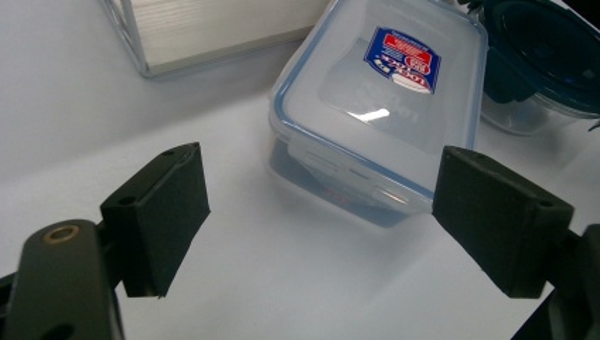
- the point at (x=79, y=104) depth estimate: 21.2 centimetres.
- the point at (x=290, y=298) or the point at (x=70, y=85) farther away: The point at (x=70, y=85).
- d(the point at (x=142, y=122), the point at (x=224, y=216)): 9.1 centimetres.
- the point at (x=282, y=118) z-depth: 16.5 centimetres.
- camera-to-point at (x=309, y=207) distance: 21.8 centimetres.
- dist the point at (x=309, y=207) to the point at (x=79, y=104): 17.5 centimetres.
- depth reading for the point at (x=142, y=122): 21.7 centimetres.
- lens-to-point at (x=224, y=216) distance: 20.0 centimetres.
